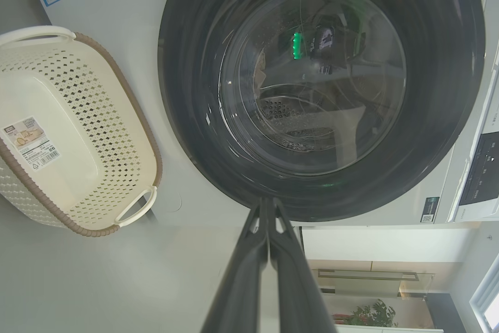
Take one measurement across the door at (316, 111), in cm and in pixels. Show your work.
True span ≈ 46.0 cm
Edges: (166, 111), (470, 111)
Span in the image = 470 − 166 = 304 px
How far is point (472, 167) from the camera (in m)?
0.385
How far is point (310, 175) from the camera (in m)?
0.447
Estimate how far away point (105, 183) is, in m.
0.478
